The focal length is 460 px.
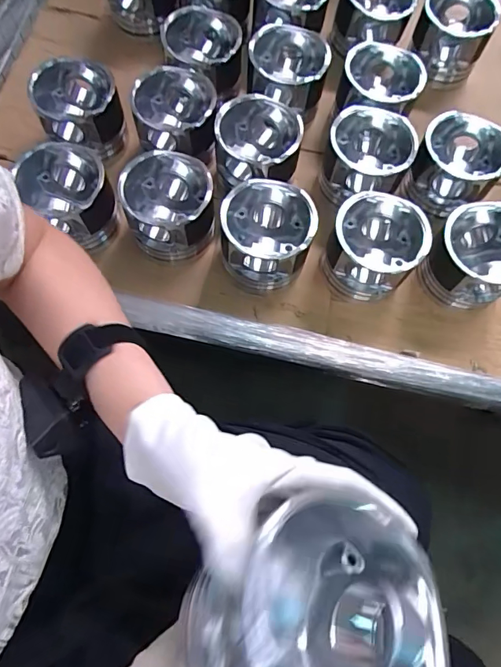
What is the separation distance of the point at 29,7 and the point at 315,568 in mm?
991

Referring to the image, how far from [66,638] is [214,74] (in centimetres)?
66.9

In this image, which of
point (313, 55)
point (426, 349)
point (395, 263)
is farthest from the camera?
point (313, 55)

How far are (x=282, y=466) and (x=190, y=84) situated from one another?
1.841 ft

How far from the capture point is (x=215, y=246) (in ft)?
2.106

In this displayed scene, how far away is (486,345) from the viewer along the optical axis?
0.602 meters

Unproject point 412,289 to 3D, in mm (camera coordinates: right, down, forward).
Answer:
(219, -60, 618)

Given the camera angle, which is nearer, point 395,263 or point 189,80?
point 395,263

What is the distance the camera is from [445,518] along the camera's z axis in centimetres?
74.7

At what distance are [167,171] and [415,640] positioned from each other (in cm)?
53.7

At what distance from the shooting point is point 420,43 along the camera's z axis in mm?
734

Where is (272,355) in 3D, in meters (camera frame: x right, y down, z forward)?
(0.029, 0.028, 0.588)

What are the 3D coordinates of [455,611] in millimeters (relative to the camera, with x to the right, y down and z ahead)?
(321, 436, 718)

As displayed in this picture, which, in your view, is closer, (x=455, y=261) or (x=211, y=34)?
(x=455, y=261)

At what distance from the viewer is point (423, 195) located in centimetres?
63.0

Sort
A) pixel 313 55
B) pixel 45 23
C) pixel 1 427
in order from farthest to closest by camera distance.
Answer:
1. pixel 45 23
2. pixel 313 55
3. pixel 1 427

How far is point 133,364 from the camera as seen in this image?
1.053 feet

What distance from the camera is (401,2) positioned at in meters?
0.749

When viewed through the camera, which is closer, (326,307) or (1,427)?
(1,427)

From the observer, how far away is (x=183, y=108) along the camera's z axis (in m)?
0.664

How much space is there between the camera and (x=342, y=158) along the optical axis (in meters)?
0.584

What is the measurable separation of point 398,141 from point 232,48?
10.88 inches

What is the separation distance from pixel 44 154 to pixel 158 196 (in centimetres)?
15.7
